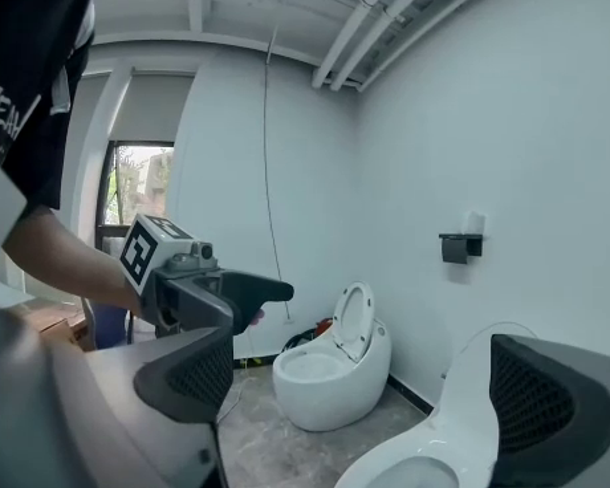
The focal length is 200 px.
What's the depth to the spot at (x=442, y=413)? 470 mm
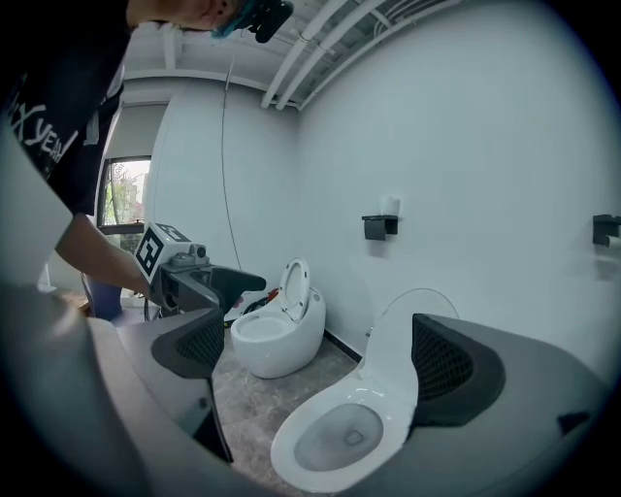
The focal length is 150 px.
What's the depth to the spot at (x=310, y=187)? 1428 mm
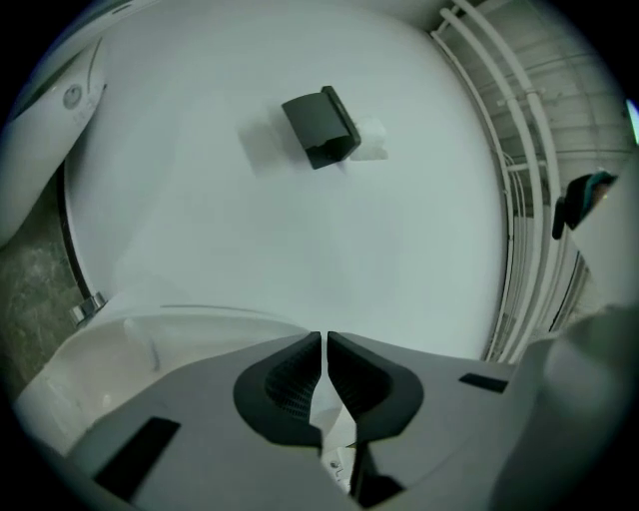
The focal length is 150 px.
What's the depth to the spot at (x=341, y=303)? 460 mm
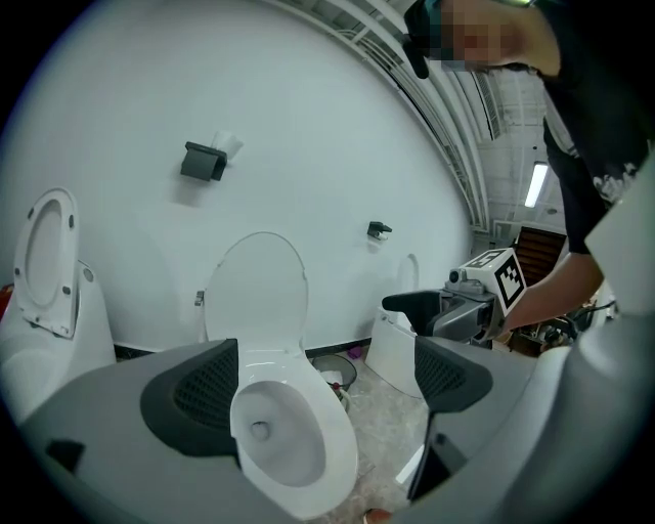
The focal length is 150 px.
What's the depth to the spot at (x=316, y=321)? 1021 mm
